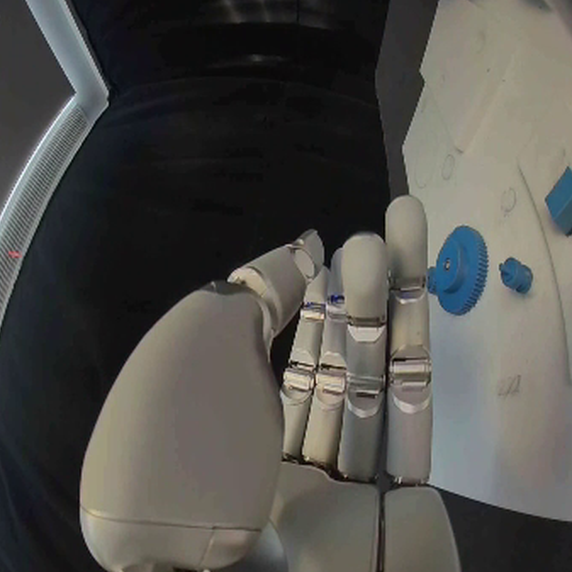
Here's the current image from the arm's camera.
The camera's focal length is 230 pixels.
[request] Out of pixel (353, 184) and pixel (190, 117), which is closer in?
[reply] pixel (353, 184)
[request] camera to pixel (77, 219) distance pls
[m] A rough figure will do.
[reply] It's roughly 0.82m from the lens.
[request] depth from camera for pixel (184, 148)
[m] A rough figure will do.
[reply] Around 0.92m.
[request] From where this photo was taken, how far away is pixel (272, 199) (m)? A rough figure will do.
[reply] Somewhere near 0.80m.
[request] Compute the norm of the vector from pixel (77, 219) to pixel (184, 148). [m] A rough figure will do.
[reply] Estimated: 0.60m.
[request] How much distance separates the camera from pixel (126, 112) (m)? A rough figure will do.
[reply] Estimated at 1.10m.
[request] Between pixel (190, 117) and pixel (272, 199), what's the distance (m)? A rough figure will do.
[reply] Straight line: 0.63m.
